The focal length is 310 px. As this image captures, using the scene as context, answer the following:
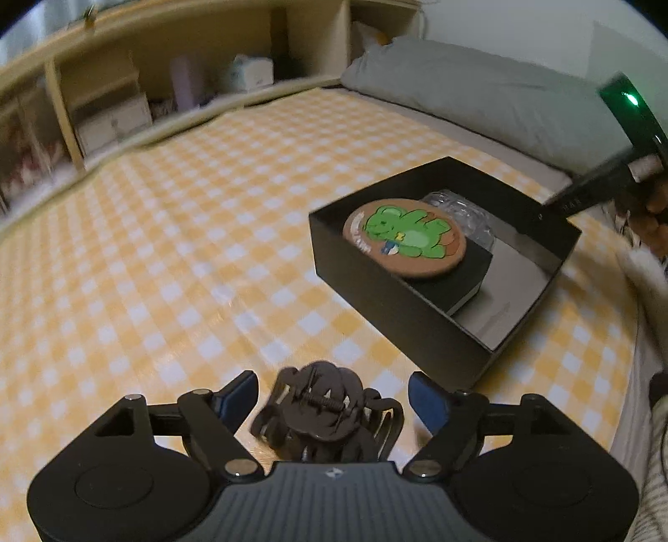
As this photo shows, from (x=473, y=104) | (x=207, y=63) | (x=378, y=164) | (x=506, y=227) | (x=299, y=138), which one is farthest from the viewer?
(x=207, y=63)

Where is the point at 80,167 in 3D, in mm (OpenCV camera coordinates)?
(-455, -246, 383)

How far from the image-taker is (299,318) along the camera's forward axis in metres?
0.258

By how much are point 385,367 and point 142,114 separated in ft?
2.241

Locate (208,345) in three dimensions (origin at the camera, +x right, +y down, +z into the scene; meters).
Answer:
(-0.101, 0.034, 0.238)

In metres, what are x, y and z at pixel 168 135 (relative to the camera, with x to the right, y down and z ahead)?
(-0.327, -0.335, 0.491)

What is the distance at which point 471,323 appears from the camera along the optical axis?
246 millimetres

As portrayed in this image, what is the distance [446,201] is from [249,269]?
0.219m

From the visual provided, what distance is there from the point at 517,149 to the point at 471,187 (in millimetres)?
360

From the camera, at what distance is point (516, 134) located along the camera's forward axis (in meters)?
0.477

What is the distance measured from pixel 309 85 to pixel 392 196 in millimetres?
575

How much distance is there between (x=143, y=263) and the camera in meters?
0.289

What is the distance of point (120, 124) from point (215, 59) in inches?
13.94

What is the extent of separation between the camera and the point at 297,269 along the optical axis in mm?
292

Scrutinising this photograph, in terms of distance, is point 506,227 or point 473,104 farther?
point 473,104

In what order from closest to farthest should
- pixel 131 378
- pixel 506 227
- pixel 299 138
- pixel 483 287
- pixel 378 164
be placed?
pixel 131 378 < pixel 483 287 < pixel 506 227 < pixel 378 164 < pixel 299 138

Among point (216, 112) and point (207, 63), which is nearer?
point (216, 112)

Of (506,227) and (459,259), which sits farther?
(506,227)

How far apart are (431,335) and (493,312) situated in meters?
0.101

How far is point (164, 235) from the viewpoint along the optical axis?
313 millimetres

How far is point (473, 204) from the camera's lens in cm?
31.8

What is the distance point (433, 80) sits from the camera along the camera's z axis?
53.1cm

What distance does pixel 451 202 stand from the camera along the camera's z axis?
1.025 ft
